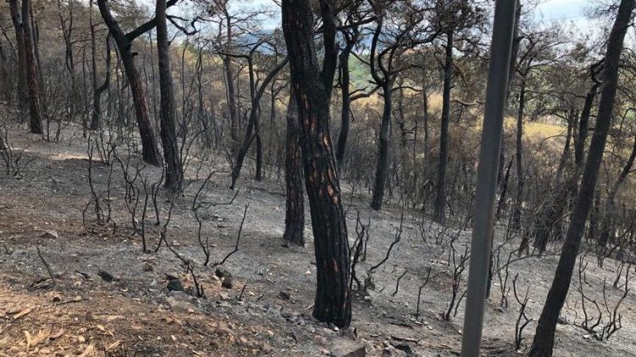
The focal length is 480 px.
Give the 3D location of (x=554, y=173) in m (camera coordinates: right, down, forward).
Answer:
(9.35, -0.20, 19.05)

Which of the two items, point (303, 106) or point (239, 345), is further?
point (303, 106)

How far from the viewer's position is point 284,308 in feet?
14.8

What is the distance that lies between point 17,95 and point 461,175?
676 inches

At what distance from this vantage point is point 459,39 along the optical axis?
14312mm

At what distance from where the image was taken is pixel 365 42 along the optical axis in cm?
1528

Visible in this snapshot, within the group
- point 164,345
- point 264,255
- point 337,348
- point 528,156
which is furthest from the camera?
point 528,156

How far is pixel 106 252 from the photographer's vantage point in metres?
4.88

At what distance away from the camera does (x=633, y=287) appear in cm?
1066

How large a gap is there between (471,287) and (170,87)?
779cm

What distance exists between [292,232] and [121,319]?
14.9 ft

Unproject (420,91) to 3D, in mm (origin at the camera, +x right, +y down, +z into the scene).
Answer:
(4193, -3584, 19750)

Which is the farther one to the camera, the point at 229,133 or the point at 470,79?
the point at 229,133

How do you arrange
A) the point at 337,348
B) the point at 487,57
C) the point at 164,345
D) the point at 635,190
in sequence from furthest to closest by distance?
the point at 635,190, the point at 487,57, the point at 337,348, the point at 164,345

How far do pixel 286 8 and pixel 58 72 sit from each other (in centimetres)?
1963

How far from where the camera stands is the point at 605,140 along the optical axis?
4715 mm

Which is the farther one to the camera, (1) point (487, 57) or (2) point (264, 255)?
(1) point (487, 57)

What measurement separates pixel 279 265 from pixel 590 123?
63.8 ft

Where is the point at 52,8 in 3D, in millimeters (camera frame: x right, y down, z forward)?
(-11288, -7202, 20438)

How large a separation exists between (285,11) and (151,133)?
7.03m

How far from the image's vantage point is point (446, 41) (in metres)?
14.5

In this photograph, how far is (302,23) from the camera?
384 centimetres

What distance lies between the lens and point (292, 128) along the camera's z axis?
25.3 ft
